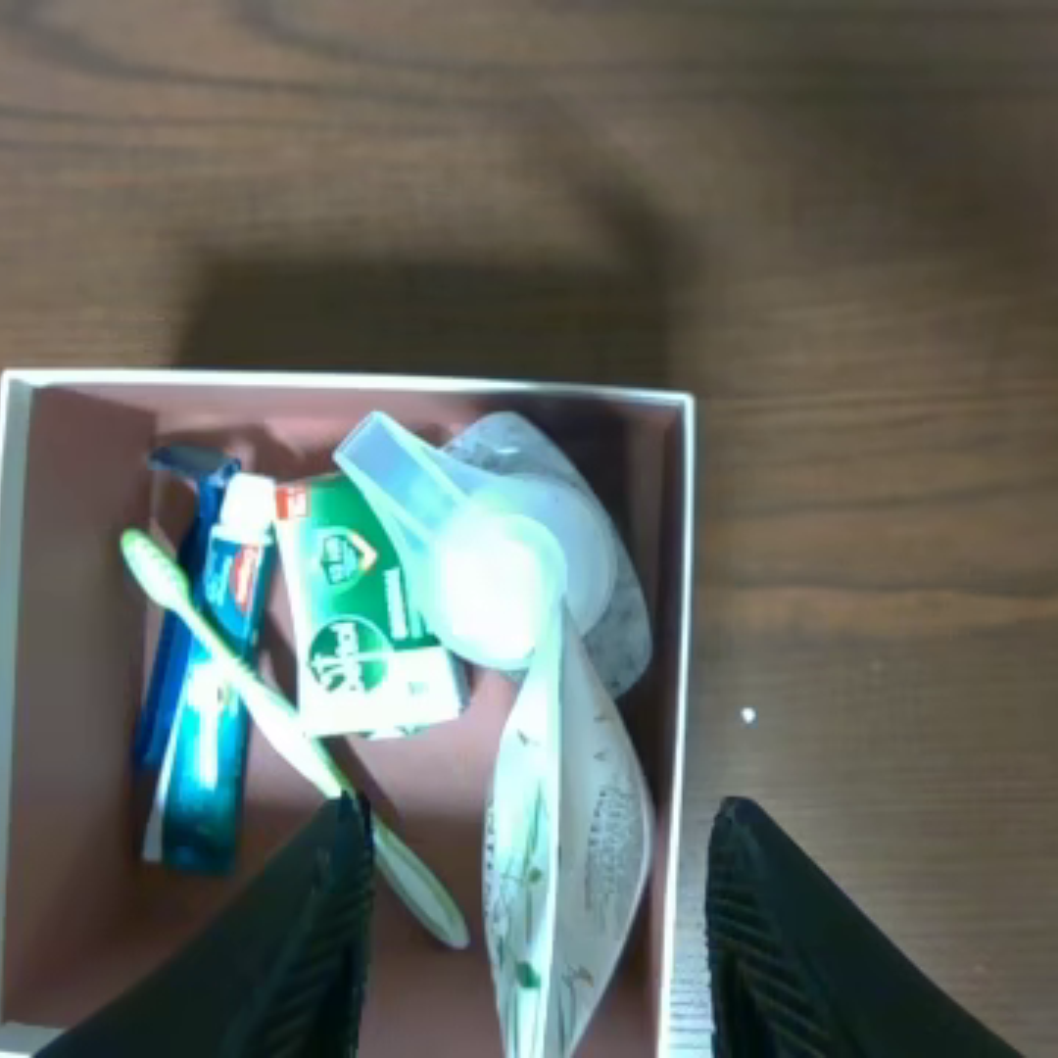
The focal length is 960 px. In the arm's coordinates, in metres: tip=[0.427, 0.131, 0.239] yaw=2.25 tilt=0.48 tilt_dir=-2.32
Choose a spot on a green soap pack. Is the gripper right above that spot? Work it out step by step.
Green soap pack: at (380, 674)
Where the gripper would land: (590, 657)
Gap right in the image ≈ -0.069 m
Gap up in the image ≈ -0.004 m
Image right, in the arm's axes = (cos(yaw), sin(yaw)) = (cos(2.25), sin(2.25)) = (-0.628, 0.778)
Image up, in the arm's axes = (-sin(yaw), cos(yaw)) = (-0.778, -0.628)
Move = gap right × image right + gap up × image up = -0.069 × (-0.628, 0.778) + (-0.004) × (-0.778, -0.628) = (0.046, -0.051) m
Goal = tip + move = (0.427, 0.131) + (0.046, -0.051) = (0.473, 0.080) m
Distance to move = √(0.046² + (-0.051)²) = 0.069 m
Lined up (within 0.02 m)? 0.069 ≥ 0.02, so no
